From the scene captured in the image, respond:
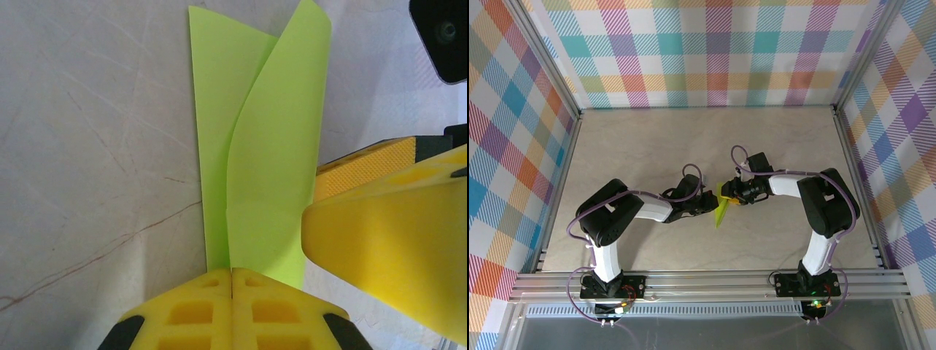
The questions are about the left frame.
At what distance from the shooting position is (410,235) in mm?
61

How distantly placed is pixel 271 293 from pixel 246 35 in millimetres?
86

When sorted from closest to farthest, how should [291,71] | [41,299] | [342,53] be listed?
[41,299], [291,71], [342,53]

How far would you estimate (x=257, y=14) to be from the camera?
10.8cm

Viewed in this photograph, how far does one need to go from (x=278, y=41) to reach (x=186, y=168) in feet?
0.217

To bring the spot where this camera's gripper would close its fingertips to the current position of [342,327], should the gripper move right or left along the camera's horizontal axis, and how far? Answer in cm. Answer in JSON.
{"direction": "right", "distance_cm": 2.3}

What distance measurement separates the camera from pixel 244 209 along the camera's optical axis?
0.099 metres

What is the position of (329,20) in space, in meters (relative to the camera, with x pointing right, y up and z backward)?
(0.049, 0.075, -0.138)

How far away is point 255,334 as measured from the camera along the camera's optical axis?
0.189ft

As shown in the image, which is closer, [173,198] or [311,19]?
[173,198]

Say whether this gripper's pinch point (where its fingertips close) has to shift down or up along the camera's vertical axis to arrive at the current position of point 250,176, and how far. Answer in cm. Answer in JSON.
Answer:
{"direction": "up", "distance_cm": 3.5}

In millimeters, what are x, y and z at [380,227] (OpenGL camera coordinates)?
(35, -12, -66)

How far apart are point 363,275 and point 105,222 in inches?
2.51

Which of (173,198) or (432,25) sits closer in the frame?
(173,198)

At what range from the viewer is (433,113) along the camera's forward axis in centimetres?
32.6

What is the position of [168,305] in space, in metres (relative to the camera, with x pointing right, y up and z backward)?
(-0.015, -0.031, -0.069)

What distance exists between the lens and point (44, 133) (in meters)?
0.060

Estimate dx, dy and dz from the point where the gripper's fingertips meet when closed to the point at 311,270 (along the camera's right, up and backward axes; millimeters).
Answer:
(39, -10, -45)

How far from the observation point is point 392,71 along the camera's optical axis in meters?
0.220

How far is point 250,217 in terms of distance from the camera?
101 mm

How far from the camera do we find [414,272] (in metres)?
0.061

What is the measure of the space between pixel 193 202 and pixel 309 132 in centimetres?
5.9

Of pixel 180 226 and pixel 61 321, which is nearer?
pixel 61 321

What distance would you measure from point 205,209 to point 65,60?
0.177 feet

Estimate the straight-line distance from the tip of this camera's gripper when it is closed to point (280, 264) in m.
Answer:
0.025

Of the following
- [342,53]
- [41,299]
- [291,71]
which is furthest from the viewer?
[342,53]
